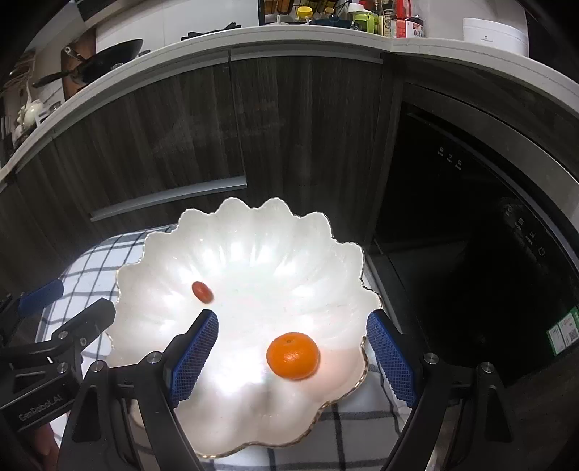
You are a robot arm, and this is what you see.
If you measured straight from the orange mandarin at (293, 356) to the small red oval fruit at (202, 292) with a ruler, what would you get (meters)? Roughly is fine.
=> The orange mandarin at (293, 356) and the small red oval fruit at (202, 292) are 0.14 meters apart.
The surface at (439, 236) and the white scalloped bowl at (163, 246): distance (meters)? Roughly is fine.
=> A straight line from the surface at (439, 236) to the white scalloped bowl at (163, 246) would be 0.52 meters long.
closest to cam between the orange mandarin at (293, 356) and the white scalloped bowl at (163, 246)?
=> Of the orange mandarin at (293, 356) and the white scalloped bowl at (163, 246), nearest the camera position is the orange mandarin.
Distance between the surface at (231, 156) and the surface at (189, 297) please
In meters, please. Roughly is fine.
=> Taking depth into account, the surface at (231, 156) and the surface at (189, 297) are 0.40 meters apart.
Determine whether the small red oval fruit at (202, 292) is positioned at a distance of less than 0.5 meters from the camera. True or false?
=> True.
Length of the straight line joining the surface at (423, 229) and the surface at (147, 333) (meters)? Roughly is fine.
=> Between the surface at (423, 229) and the surface at (147, 333), the distance is 0.57 meters.
